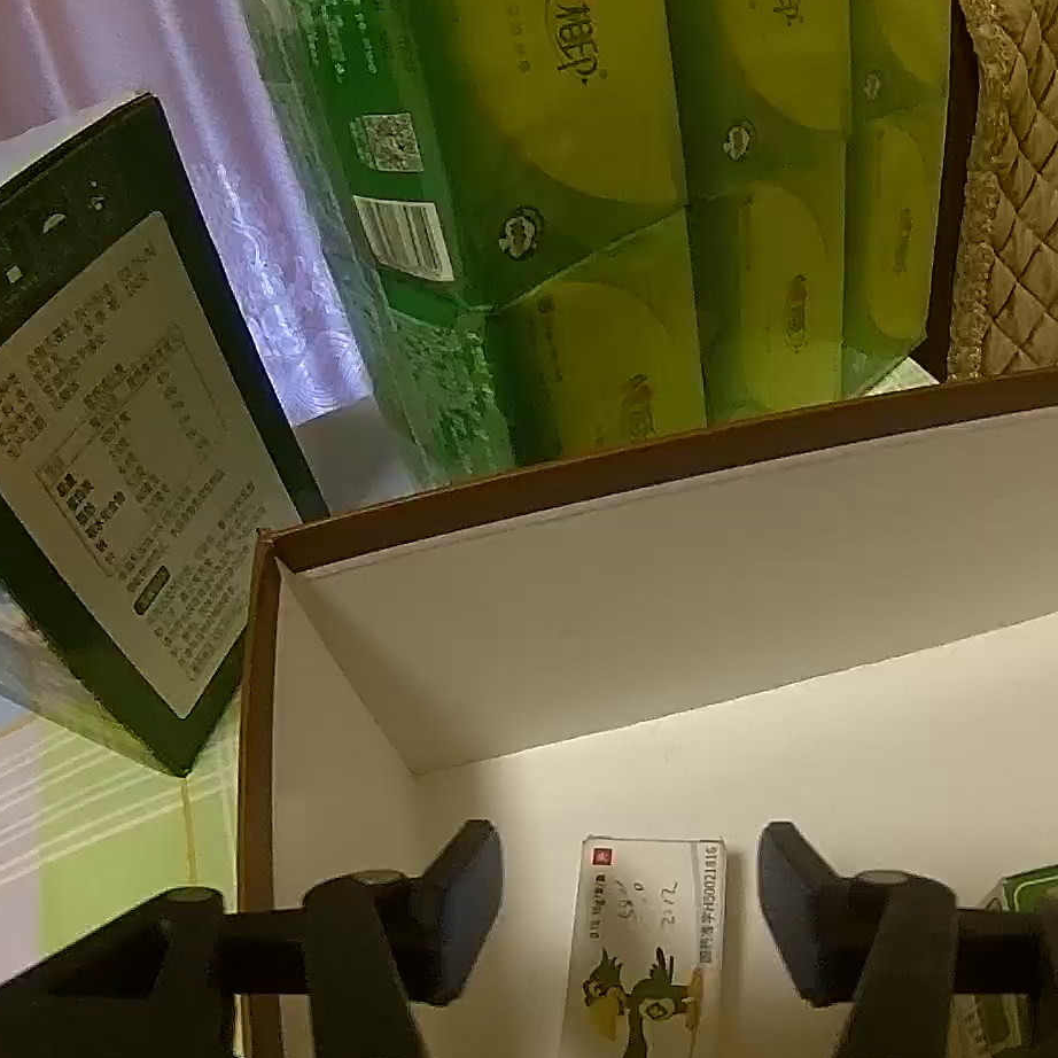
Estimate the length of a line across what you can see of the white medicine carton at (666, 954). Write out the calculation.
True span ≈ 3.9 cm
Opposite edges: (572, 948), (722, 959)
Span in the image = sqrt((722 - 572)^2 + (959 - 948)^2) = 150 px
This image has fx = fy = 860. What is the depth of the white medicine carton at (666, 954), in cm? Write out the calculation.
Depth = focal length * true span / span in the image = 860 * 3.9 / 150 = 22.4 cm
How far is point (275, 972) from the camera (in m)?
0.09
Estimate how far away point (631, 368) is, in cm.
25.6
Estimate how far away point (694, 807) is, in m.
0.26
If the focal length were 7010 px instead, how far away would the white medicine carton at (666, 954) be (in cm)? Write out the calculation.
Depth = focal length * true span / span in the image = 7010 * 3.9 / 150 = 182.3 cm
